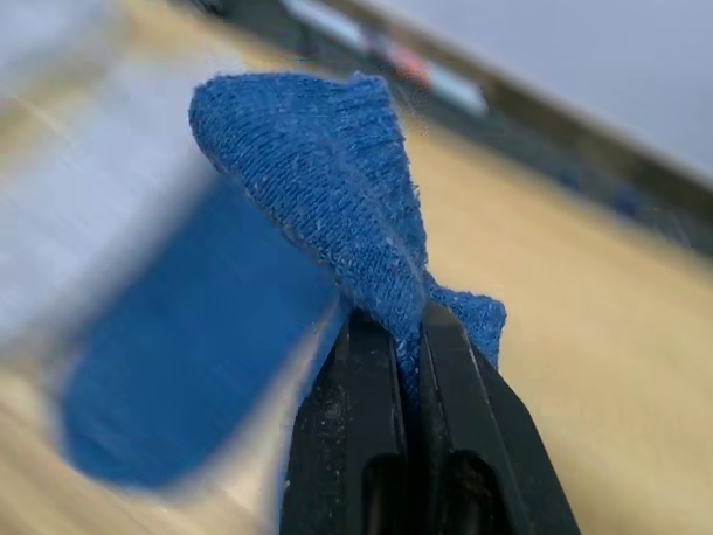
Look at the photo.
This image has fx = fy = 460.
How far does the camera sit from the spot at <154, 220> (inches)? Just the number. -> 9.1
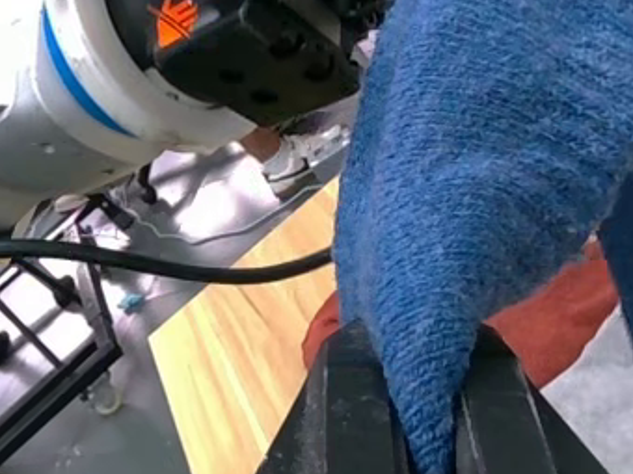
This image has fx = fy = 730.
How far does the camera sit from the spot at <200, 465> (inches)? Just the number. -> 19.8
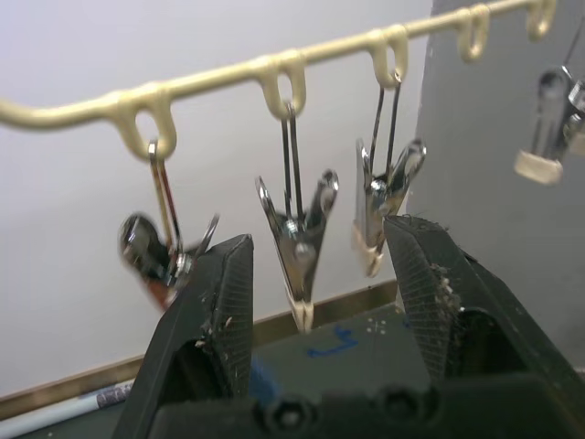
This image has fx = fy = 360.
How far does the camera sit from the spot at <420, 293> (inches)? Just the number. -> 3.1
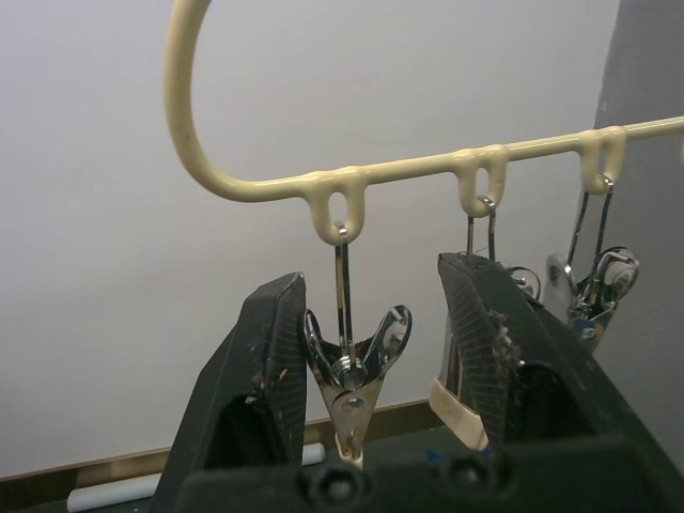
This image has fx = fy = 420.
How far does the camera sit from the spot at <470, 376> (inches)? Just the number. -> 3.2
